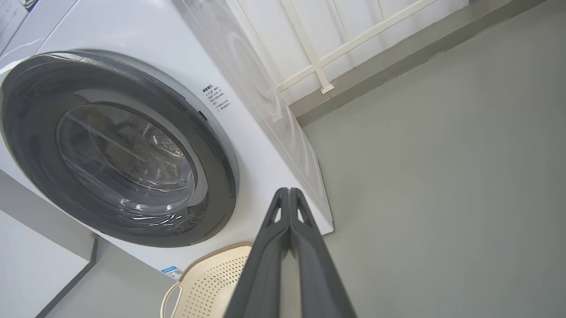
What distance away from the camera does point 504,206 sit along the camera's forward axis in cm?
40.5

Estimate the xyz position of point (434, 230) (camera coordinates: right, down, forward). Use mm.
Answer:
(321, 153, 447)

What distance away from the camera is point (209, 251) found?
601 mm

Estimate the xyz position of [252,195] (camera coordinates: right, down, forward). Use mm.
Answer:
(-67, 83, 484)

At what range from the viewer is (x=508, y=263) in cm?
34.0

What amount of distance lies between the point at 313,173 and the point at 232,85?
353 mm

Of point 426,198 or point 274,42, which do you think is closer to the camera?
point 426,198

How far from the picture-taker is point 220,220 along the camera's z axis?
45.9 centimetres

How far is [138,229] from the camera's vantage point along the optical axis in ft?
1.685

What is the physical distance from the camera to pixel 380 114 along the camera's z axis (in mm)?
877

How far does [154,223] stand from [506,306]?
2.244 ft

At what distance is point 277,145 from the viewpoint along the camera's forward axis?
1.416 ft

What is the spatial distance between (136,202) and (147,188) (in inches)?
1.73

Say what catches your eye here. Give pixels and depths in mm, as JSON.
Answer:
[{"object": "white railing", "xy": [309, 57], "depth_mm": 1008}]

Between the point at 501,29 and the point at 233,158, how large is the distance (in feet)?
3.977

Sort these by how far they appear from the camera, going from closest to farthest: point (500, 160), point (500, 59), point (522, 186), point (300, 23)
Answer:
point (522, 186) → point (500, 160) → point (500, 59) → point (300, 23)

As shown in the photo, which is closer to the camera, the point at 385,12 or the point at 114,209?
the point at 114,209

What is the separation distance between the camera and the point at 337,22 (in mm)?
987
